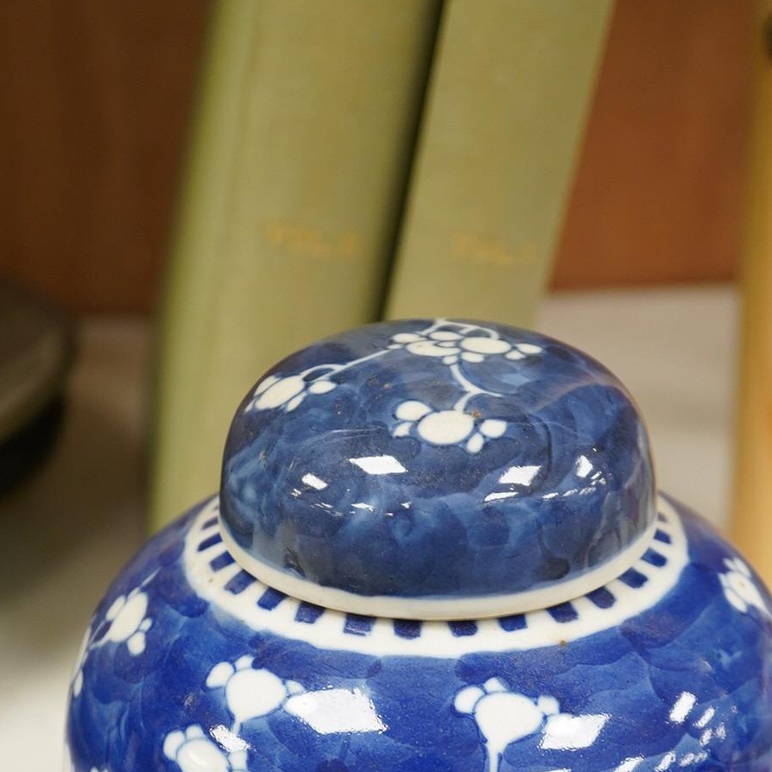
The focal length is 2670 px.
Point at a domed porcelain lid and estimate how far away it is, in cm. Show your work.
Location: (438, 473)
Edge pixels: (224, 473), (652, 473)
Size in the image = 652 − 224 = 428 px
True size ≈ 7.3 cm
Depth = focal length × true size ÷ size in the image = 2670 × 7.3 ÷ 428 = 45.5 cm
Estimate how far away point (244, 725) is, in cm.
45.2
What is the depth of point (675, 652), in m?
0.466
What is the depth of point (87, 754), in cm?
47.4
